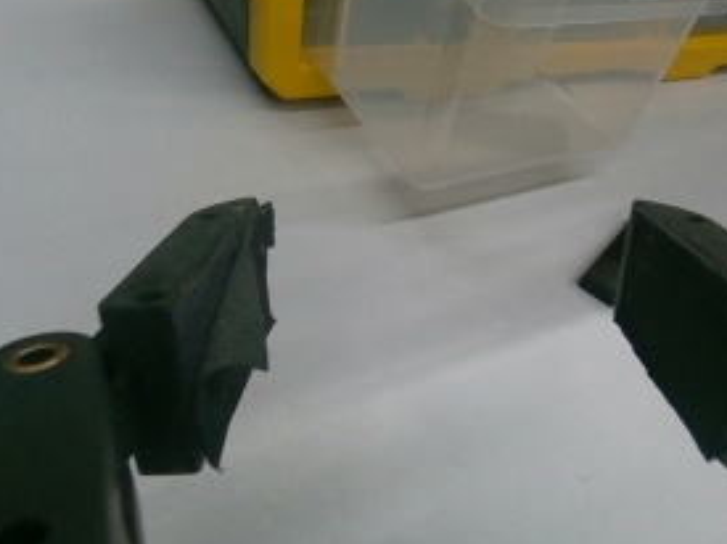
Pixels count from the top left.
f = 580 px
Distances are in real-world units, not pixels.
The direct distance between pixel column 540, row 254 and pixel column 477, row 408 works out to 3.2 inches.
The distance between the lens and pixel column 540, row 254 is 8.8 inches.
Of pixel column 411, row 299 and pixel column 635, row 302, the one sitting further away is pixel column 411, row 299.
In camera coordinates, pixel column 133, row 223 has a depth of 8.0 inches.
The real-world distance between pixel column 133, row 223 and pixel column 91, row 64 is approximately 4.5 inches.
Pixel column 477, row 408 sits 6.6 inches from the camera.
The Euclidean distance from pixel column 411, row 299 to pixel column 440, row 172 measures 1.8 inches.
